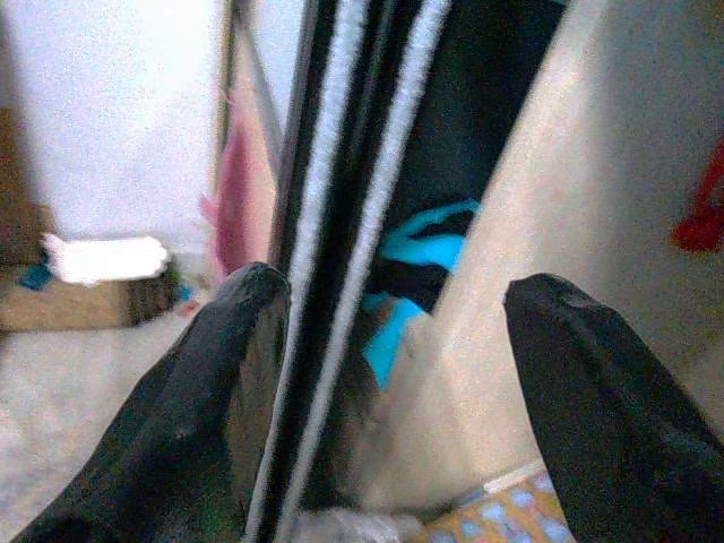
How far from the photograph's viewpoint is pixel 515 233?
333mm

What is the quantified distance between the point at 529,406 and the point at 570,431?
0.018 metres

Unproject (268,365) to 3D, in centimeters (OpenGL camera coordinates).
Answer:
(-1.7, -1.8, -8.4)

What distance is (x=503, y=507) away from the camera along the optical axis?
1.840ft

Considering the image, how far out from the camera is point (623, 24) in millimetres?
252

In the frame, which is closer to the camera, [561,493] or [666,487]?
[666,487]

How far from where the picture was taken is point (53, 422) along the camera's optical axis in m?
0.882

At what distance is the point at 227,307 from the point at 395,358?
40.5cm

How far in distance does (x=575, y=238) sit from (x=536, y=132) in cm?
9.9

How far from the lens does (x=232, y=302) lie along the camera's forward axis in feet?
0.254

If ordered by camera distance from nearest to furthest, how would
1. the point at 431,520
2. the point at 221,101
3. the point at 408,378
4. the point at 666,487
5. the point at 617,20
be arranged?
the point at 666,487 → the point at 617,20 → the point at 408,378 → the point at 431,520 → the point at 221,101

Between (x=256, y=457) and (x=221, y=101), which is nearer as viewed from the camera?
(x=256, y=457)

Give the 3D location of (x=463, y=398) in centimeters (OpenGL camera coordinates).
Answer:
(10.3, -12.9, -46.2)

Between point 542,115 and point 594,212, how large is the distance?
0.093 metres

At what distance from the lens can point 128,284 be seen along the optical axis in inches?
43.50

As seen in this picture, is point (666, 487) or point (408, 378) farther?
point (408, 378)

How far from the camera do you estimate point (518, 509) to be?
21.93 inches

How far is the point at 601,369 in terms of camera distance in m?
0.067

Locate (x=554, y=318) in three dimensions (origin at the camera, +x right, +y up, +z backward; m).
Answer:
(0.033, -0.008, -0.079)

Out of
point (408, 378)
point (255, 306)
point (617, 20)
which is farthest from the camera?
point (408, 378)

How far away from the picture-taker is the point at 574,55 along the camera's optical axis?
0.860 ft

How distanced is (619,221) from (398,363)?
0.775 feet

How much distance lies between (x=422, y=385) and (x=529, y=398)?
356 mm
